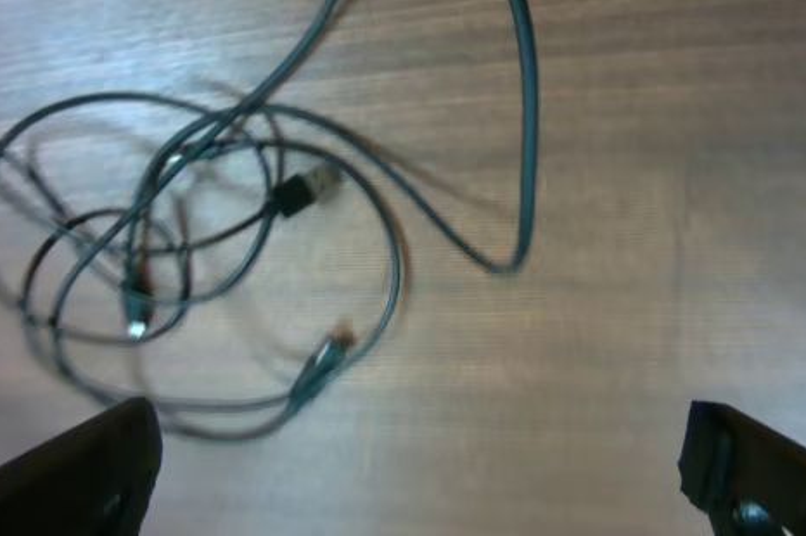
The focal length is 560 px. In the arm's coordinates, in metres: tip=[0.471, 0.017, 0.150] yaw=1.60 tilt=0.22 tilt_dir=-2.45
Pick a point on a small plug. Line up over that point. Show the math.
Small plug: at (310, 187)
Where the gripper would land: (482, 212)
Offset right in the picture ≈ -0.079 m
Offset up in the picture ≈ 0.008 m
Picture right, in the arm's axes = (cos(yaw), sin(yaw)) = (cos(1.60), sin(1.60)) = (-0.029, 1.000)
Picture up, in the arm's axes = (-sin(yaw), cos(yaw)) = (-1.000, -0.029)
Move = offset right × picture right + offset up × picture up = -0.079 × (-0.029, 1.000) + 0.008 × (-1.000, -0.029) = (-0.006, -0.079) m
Target = tip + move = (0.471, 0.017) + (-0.006, -0.079) = (0.465, -0.062) m
Length of the move = √((-0.006)² + (-0.079)²) = 0.079 m
Lined up before the move (within 0.02 m)? 0.079 ≥ 0.02, so no
